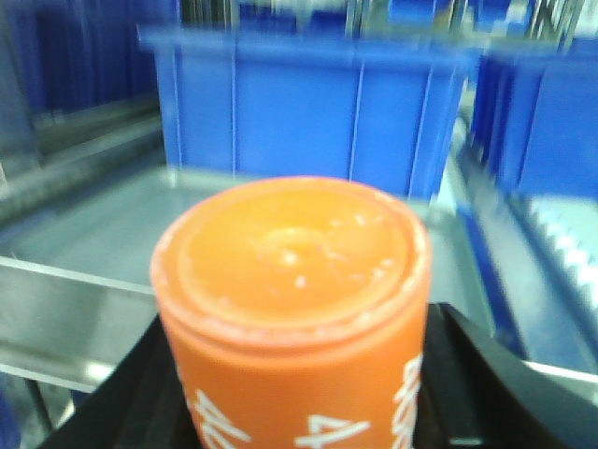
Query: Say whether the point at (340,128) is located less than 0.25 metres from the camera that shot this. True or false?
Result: False.
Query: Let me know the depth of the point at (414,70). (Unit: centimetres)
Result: 46.0
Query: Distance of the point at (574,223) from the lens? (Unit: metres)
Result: 0.533
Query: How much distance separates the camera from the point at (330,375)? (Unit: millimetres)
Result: 65
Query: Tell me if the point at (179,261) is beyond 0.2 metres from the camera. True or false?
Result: False.
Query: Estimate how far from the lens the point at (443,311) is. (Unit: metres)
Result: 0.113
